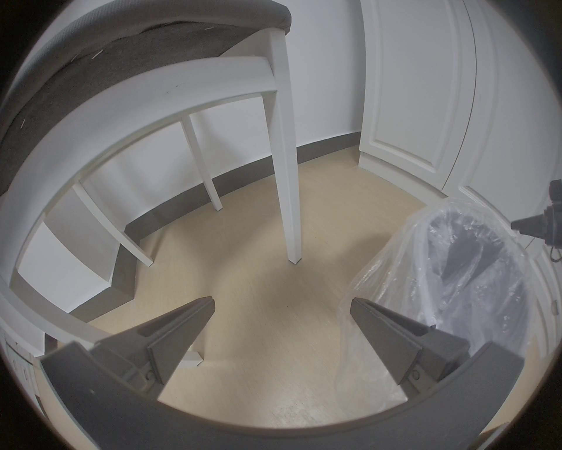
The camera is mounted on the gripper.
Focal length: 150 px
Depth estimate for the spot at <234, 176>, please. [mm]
Its depth is about 612 mm.
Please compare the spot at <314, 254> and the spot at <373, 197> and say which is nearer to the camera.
The spot at <314, 254>, I think.
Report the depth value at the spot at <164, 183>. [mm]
I'd estimate 468 mm.
